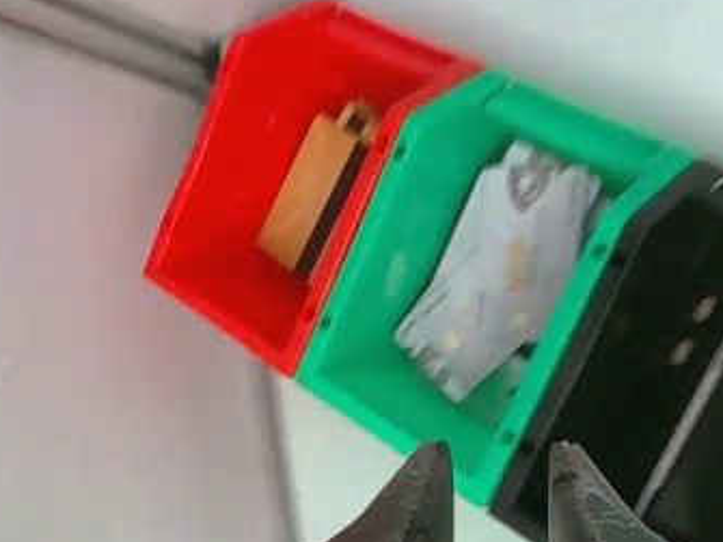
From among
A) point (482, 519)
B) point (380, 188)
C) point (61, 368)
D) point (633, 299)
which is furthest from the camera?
point (61, 368)

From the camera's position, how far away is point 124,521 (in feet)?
1.71

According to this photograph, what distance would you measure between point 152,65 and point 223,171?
0.13 meters

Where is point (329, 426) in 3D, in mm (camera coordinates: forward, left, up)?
(550, 17, -92)

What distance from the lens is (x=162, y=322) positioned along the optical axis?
581mm

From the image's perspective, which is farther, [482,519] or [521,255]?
[482,519]

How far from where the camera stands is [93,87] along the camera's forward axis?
0.59 metres

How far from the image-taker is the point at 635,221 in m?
0.37

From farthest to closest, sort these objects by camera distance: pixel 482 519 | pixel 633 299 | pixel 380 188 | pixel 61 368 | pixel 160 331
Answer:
1. pixel 160 331
2. pixel 61 368
3. pixel 482 519
4. pixel 380 188
5. pixel 633 299

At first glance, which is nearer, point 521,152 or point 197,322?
point 521,152

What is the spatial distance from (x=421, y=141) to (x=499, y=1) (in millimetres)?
118

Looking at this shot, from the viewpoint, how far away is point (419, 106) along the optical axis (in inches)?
17.72

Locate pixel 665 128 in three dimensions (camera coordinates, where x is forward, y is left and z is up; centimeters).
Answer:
(44.7, -15.0, 7.1)

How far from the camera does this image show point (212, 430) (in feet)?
1.93

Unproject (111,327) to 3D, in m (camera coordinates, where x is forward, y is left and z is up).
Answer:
(0.550, 0.138, -0.033)

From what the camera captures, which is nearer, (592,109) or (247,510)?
(592,109)

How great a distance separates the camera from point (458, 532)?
1.607ft

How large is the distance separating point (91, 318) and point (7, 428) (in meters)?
0.08

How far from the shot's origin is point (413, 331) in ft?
1.58

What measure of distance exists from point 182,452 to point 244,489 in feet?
0.17

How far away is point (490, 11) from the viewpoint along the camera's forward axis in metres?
0.51

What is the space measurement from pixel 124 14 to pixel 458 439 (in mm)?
338

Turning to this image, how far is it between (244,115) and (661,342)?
0.836 ft
